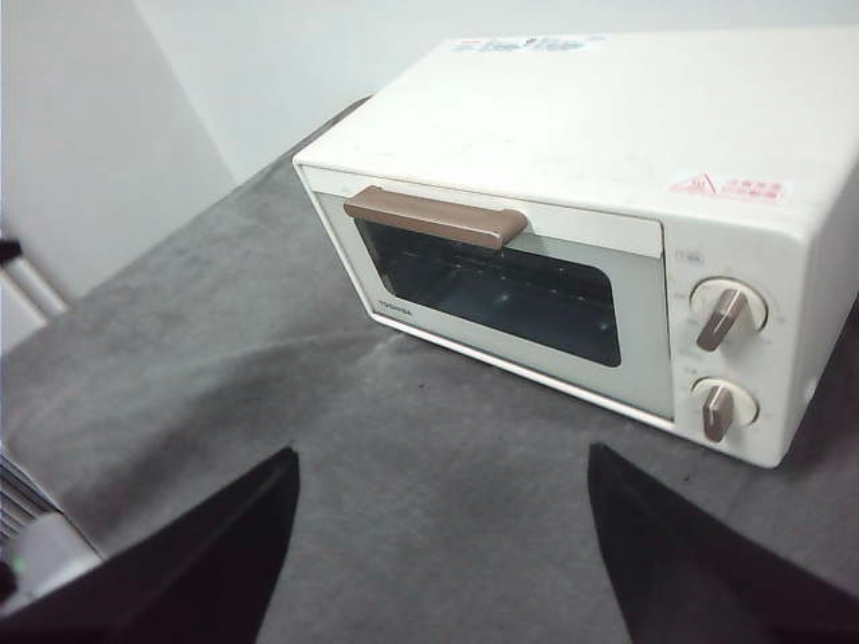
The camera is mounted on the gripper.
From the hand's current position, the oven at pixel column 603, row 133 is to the right.
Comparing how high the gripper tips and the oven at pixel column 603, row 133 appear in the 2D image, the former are lower.
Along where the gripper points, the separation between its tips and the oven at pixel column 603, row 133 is 26.9 cm.
